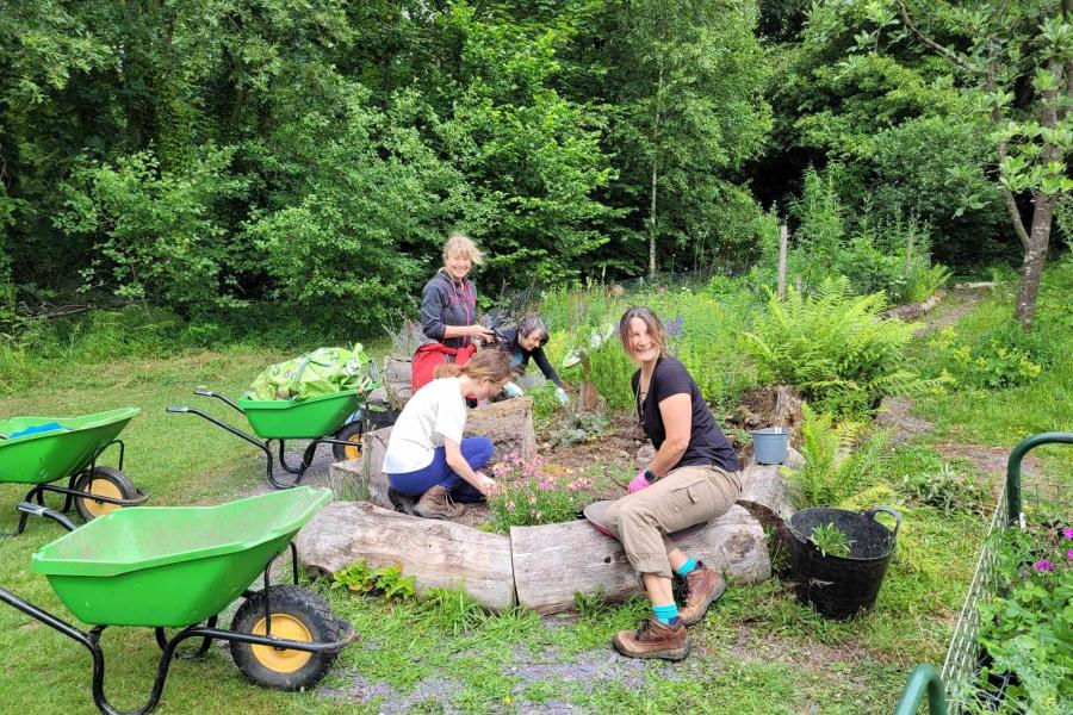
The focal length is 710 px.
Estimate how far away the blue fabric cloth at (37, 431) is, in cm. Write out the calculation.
Endpoints: (0, 437), (63, 425)
True size ≈ 40.0 cm
Apparent size = √((63 - 0)² + (437 - 425)²) = 64 px
Depth = focal length × true size / apparent size = 710 × 40.0 / 64 = 443.8 cm
